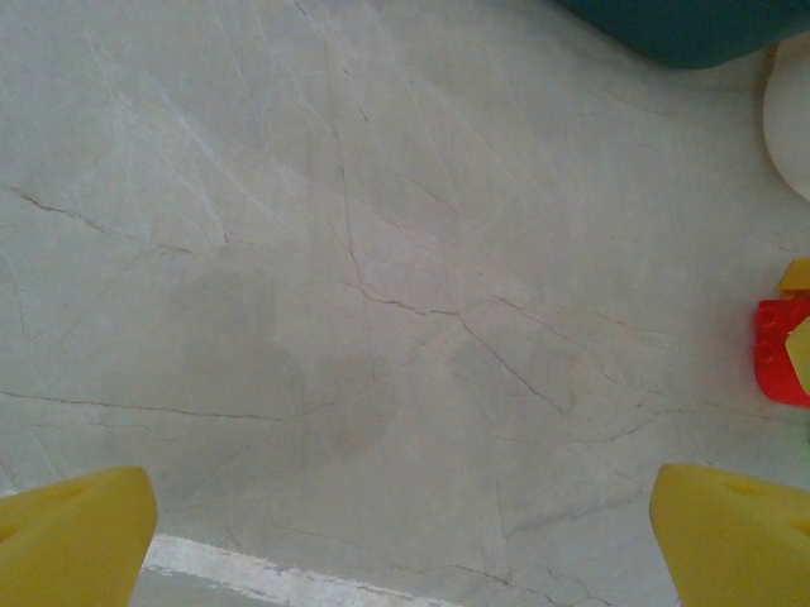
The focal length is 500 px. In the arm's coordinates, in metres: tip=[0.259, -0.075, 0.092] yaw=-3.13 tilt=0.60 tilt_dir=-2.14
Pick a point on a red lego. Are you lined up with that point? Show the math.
Red lego: pixel (780, 316)
Going straight down, the gripper lands at: (318, 420)
Error right in the picture ≈ 0.200 m
Error up in the picture ≈ 0.034 m
Picture right, in the arm's axes = (cos(yaw), sin(yaw)) = (cos(-3.13), sin(-3.13)) = (-1.000, -0.012)
Picture up, in the arm's axes = (-sin(yaw), cos(yaw)) = (0.012, -1.000)
Move = error right × picture right + error up × picture up = 0.200 × (-1.000, -0.012) + 0.034 × (0.012, -1.000) = (-0.200, -0.036) m
New position = tip + move = (0.259, -0.075) + (-0.200, -0.036) = (0.059, -0.111) m
Distance to move = √((-0.200)² + (-0.036)²) = 0.203 m
Lined up (within 0.02 m)? 0.203 ≥ 0.02, so no
